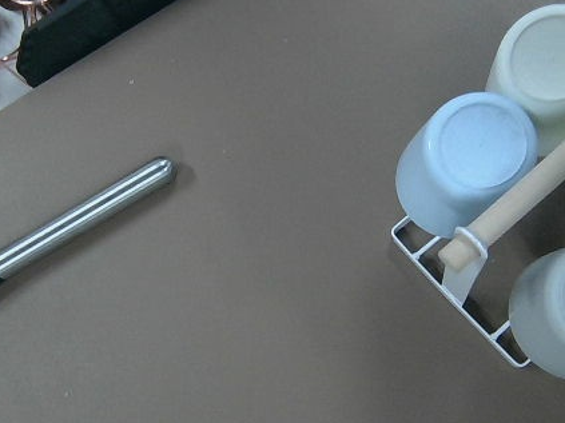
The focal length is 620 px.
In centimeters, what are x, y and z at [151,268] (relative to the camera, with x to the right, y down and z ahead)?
(-10.8, 4.7, 51.1)

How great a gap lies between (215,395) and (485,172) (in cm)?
27.1

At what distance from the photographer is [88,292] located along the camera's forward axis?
1.697 ft

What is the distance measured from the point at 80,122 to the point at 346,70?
24.3cm

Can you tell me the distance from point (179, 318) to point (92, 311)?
3.03 inches

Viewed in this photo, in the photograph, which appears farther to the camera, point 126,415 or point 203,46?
point 203,46

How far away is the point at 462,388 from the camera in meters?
0.43

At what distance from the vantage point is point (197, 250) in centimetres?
50.7

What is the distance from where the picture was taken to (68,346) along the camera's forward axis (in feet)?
1.66

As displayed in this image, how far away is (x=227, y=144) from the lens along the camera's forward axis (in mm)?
529

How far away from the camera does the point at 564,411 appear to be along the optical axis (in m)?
0.41

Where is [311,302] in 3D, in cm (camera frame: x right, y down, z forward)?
(2.3, 7.0, 47.3)

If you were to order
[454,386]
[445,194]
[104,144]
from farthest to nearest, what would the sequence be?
[104,144], [454,386], [445,194]

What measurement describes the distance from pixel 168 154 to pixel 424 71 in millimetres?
224

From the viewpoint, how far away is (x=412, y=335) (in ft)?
1.47

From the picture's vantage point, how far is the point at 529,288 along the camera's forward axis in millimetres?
320

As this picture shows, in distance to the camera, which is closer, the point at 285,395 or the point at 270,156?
the point at 285,395

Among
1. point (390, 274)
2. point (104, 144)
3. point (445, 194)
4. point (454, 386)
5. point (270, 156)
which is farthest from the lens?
point (104, 144)

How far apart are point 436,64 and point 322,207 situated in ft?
0.49

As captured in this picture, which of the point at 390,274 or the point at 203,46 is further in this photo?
the point at 203,46

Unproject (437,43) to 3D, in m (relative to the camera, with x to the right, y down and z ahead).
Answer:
(0.127, -0.137, 0.513)

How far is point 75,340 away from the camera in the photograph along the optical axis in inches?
19.98
